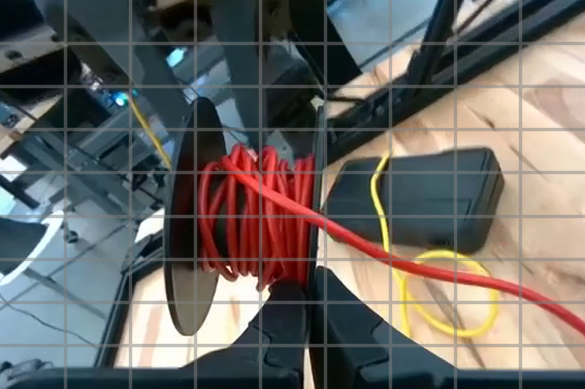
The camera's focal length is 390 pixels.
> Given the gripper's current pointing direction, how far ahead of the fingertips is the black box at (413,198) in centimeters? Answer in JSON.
{"result_cm": 23.6}
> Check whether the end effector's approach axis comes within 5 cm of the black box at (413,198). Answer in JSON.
{"result": false}
